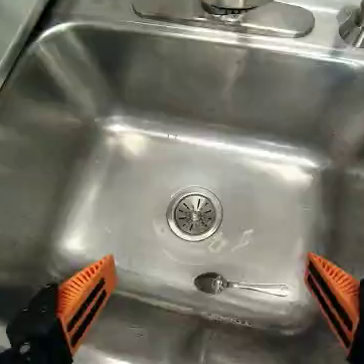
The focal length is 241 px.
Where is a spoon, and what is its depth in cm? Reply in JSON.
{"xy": [253, 287], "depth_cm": 43.0}
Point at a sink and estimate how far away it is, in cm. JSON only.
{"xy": [119, 166], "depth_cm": 50.2}
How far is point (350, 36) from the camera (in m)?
0.315
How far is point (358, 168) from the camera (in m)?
0.383
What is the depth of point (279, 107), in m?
0.413
